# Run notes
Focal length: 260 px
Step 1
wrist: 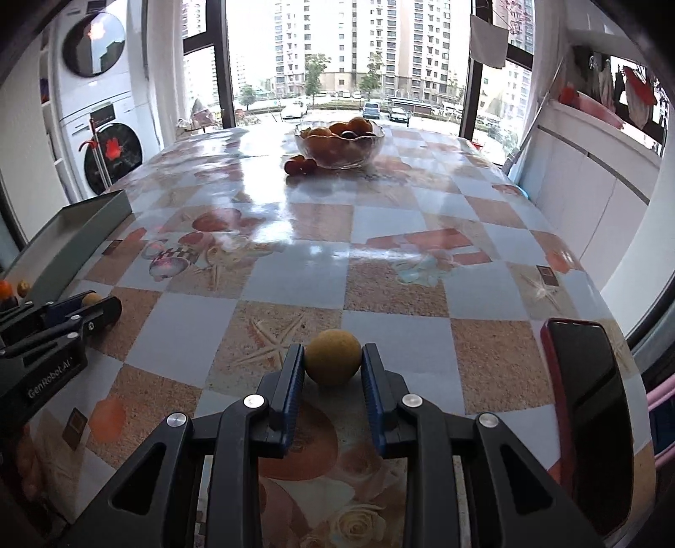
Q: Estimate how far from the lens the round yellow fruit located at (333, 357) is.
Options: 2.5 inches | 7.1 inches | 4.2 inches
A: 4.2 inches
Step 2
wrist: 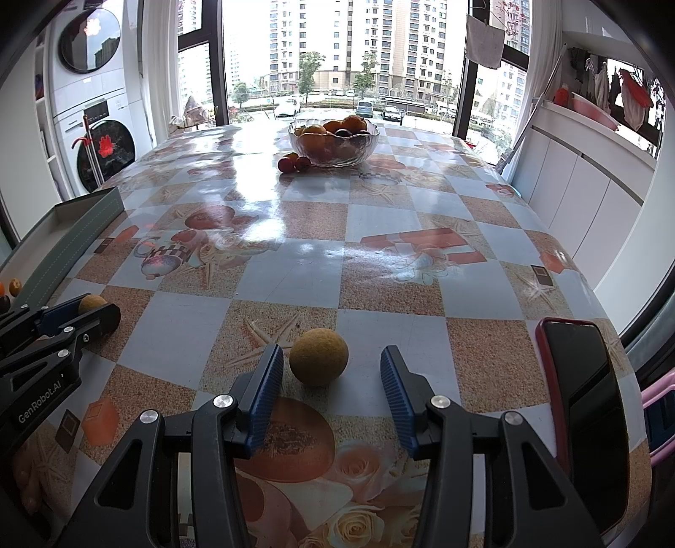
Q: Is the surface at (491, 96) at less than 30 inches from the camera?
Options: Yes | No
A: No
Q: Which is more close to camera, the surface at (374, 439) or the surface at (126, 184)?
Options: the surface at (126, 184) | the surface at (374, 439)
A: the surface at (374, 439)
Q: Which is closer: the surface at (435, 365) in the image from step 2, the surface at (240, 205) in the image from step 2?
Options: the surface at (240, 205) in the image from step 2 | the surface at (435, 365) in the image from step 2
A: the surface at (435, 365) in the image from step 2
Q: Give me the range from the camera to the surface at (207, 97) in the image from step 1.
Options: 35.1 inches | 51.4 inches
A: 51.4 inches
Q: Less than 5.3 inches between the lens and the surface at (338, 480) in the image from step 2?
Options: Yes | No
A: Yes
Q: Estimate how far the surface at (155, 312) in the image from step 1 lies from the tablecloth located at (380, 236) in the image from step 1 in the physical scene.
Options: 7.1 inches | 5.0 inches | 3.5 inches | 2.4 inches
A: 7.1 inches
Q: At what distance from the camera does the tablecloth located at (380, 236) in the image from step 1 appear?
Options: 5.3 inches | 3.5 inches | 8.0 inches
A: 8.0 inches
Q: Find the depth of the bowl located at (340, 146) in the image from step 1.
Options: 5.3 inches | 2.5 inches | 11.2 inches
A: 11.2 inches
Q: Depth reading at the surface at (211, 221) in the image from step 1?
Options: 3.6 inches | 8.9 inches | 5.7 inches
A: 8.9 inches
